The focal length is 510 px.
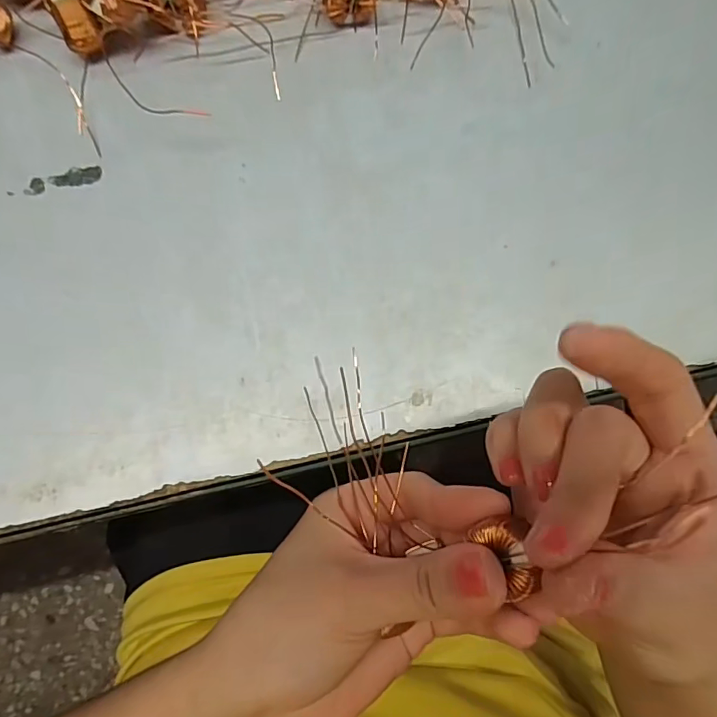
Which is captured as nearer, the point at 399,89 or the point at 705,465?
the point at 705,465

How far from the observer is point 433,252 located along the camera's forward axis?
0.242 m

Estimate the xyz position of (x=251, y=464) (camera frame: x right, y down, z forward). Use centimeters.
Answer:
(-4.6, 4.7, 21.9)

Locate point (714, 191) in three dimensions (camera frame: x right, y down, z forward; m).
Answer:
(0.176, -0.081, 0.256)

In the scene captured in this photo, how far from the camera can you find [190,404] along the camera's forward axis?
222 mm

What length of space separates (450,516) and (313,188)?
164 mm

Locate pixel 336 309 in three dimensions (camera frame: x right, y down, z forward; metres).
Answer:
(-0.010, -0.021, 0.235)

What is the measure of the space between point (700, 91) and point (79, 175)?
1.005 feet

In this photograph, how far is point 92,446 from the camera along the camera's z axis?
0.706 feet

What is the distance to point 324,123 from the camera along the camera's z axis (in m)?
0.255

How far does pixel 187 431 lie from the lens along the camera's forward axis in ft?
0.721

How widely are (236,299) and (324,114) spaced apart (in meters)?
0.100

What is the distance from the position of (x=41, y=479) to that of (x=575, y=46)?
0.324 metres

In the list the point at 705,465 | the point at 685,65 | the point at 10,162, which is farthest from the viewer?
the point at 685,65

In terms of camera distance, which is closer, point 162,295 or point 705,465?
point 705,465

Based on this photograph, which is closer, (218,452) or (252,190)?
(218,452)

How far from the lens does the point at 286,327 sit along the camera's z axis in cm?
23.2

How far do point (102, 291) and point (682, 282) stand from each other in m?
0.269

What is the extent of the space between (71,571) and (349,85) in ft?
2.998

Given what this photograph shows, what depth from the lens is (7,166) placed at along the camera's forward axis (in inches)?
9.53

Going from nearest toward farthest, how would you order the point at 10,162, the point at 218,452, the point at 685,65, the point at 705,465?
the point at 705,465, the point at 218,452, the point at 10,162, the point at 685,65

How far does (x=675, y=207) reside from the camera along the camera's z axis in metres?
0.252

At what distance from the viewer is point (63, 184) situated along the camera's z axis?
0.796 feet
